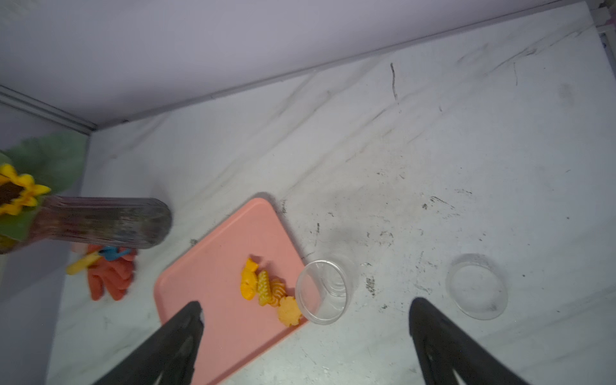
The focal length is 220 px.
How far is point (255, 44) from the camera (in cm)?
40.7
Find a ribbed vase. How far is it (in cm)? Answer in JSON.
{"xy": [103, 221], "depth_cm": 37.2}
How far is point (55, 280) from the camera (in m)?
0.564
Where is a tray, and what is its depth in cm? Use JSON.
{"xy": [207, 283], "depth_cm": 42.1}
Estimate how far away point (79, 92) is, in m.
0.527
